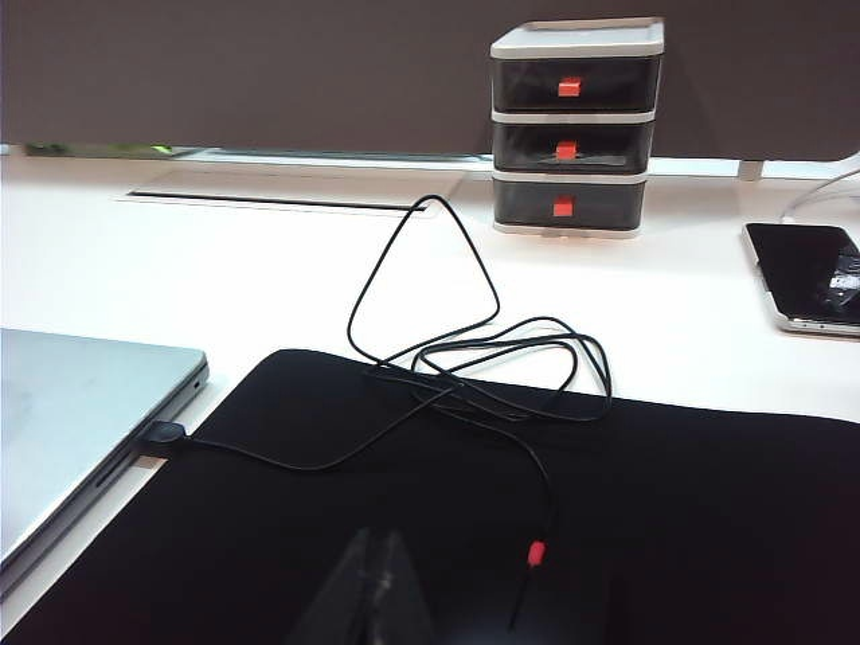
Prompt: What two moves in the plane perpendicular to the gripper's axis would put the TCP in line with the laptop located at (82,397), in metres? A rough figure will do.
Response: Move 0.20 metres to the left and 0.14 metres down.

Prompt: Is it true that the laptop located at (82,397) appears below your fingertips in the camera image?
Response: No.

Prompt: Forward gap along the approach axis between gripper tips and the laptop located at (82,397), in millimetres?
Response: 208 millimetres ahead.

